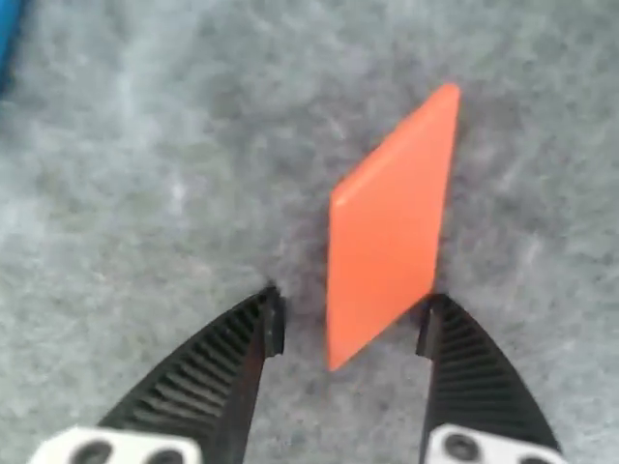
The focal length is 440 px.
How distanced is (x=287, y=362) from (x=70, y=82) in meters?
0.09

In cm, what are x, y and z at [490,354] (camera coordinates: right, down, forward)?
(4.1, 2.8, 9.6)

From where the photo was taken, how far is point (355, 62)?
0.323ft

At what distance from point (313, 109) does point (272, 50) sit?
0.02m

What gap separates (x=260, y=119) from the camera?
102 mm

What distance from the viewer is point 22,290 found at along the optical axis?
11.6 cm

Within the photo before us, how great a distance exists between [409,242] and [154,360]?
7.8 centimetres

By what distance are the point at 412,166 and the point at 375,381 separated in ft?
0.22

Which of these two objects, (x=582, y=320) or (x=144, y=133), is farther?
(x=582, y=320)

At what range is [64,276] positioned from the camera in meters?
0.12

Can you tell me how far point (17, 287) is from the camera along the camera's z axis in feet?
0.38

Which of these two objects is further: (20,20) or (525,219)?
(525,219)

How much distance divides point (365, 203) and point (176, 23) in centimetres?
5.7

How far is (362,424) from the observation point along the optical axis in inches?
5.37

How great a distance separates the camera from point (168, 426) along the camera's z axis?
78 mm

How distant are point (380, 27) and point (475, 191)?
46 mm

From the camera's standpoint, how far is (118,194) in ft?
0.35

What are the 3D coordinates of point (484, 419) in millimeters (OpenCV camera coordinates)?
(33, 35, 80)

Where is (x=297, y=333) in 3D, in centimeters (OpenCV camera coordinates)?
(-0.2, 3.0, 12.4)

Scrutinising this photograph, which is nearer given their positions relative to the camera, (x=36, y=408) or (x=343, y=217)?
(x=343, y=217)

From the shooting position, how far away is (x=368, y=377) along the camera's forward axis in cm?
13.0
